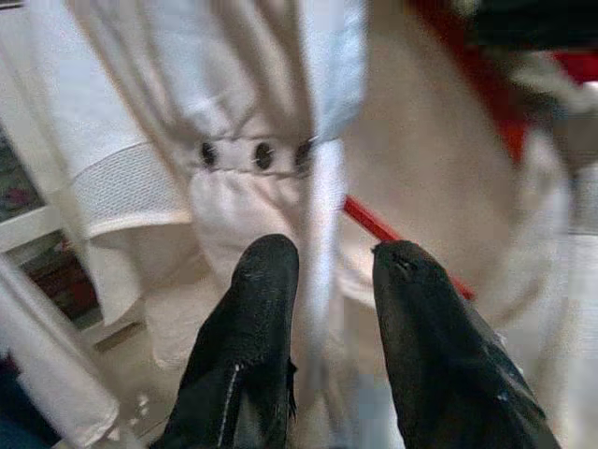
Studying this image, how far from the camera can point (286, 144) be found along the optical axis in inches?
4.68

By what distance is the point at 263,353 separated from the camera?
0.06m

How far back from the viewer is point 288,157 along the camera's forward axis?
118 mm

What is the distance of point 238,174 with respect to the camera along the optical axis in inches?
5.66

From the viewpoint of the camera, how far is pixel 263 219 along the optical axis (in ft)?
0.43

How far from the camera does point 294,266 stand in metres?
0.09

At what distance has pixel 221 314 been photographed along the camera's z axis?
0.07 metres

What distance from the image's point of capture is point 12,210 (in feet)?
2.94
